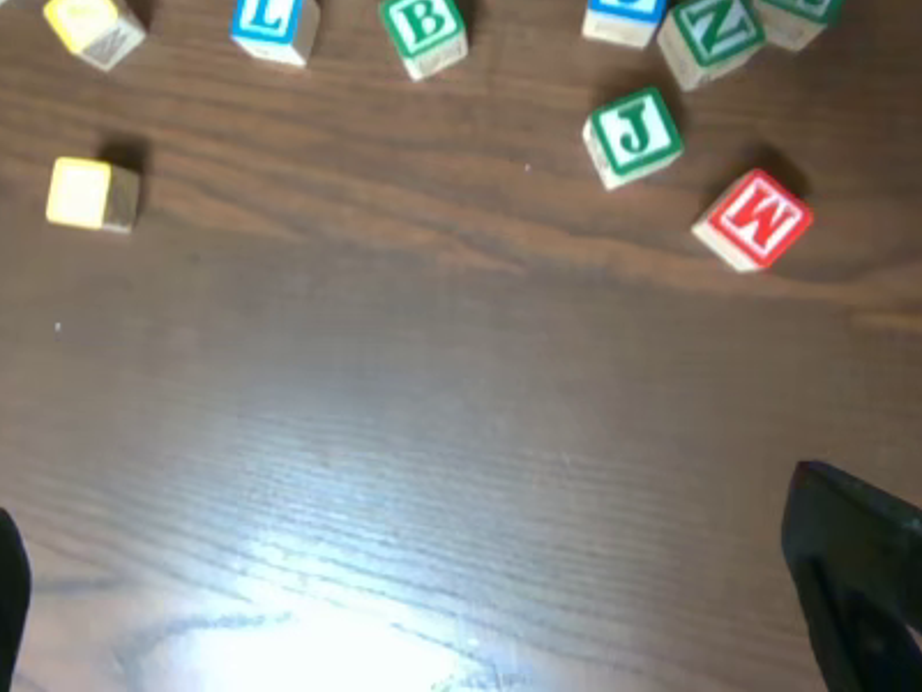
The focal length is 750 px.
Q1. If every pixel's x were replaced by width minus x, which side would the green cube at (632, 139) land on, left or right?
A1. left

Q2. If the image were spun a whole turn in its own plane, would the green cube at (632, 139) lie to the left or right of the yellow cube at (95, 187)?
A2. right

Q3. If you pan a magnifier downward starting at the photo's top edge, which of the yellow cube at (95, 187) or the blue-edged cube at (275, 21) does it pass over first?
A3. the blue-edged cube

Q4. If the robot grabbed at the view's centre and missed the red-M wooden cube at (757, 220), which way should the next attempt move, left or right?
A4. right

